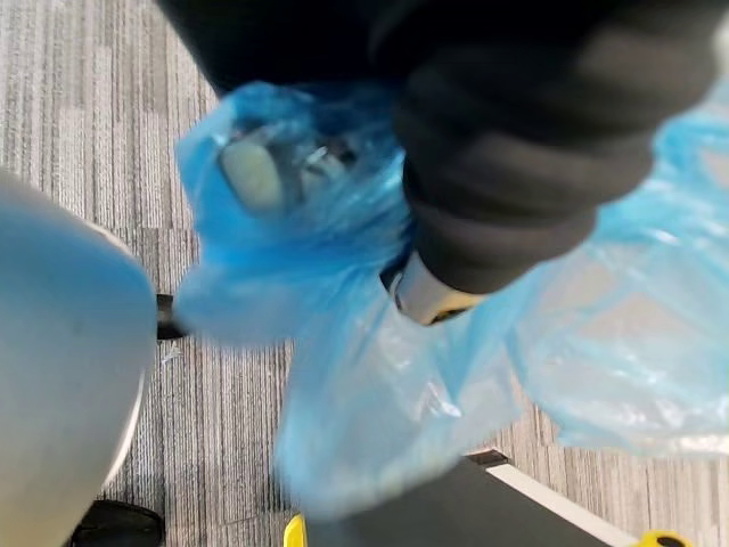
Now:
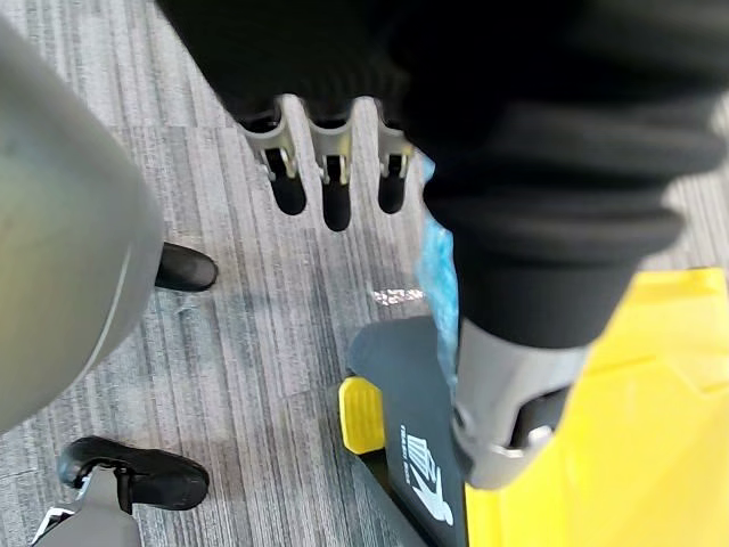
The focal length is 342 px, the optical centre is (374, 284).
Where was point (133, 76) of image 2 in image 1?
[111, 174]
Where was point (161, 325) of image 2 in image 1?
hidden
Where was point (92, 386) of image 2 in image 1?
hidden
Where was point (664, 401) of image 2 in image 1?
out of view
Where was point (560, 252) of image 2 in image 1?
on the gripper
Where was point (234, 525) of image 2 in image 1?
out of view
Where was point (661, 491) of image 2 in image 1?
out of view
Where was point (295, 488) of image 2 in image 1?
out of view
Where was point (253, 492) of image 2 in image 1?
out of view
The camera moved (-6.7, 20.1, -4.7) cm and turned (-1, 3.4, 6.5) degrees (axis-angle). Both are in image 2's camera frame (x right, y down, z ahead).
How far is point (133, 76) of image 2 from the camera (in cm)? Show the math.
In image 1: (111, 174)
Lens distortion: small
Corrected for the turn = (111, 174) rotated by (1, -3.4, -6.5) degrees = (64, 195)
Disparity in y = 195 − 76 = 119 px
Pixels from centre = 195 − 284 = -89 px
Depth = (focal length × move down − pixels from centre × move ahead) / disparity = (342 × 20.1 − (-89) × (-4.7)) / 119 = (6874.2 − 418.3) / 119 = 6455.9 / 119 = 54.3 cm
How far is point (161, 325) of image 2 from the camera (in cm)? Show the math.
In image 1: hidden, so can't triangulate
Estimated depth ≈ 52.6 cm
